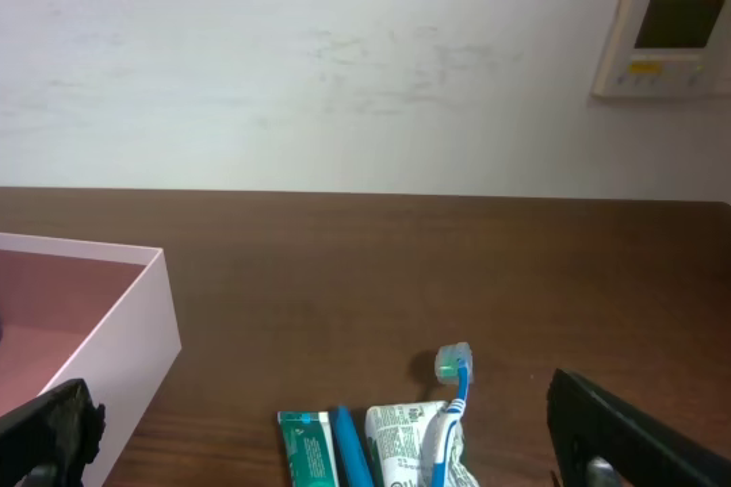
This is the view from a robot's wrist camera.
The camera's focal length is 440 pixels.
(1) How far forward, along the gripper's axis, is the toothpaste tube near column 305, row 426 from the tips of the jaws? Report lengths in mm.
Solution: 131 millimetres
